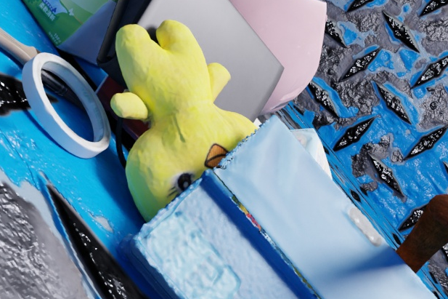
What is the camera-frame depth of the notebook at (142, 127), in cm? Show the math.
Edges: (101, 83), (221, 101)
Physical size parallel to the image plane ≈ 12.7 cm
Size in the image = √((221 - 101)² + (101 - 83)²) = 121 px
Focal length ≈ 670 px
Depth = focal length × physical size / size in the image = 670 × 12.7 / 121 = 70.3 cm
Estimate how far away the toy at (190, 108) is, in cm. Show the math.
Edges: (115, 35), (219, 163)
Physical size parallel to the image plane ≈ 14.0 cm
Size in the image = √((219 - 115)² + (163 - 35)²) = 165 px
Depth = focal length × physical size / size in the image = 670 × 14.0 / 165 = 56.8 cm
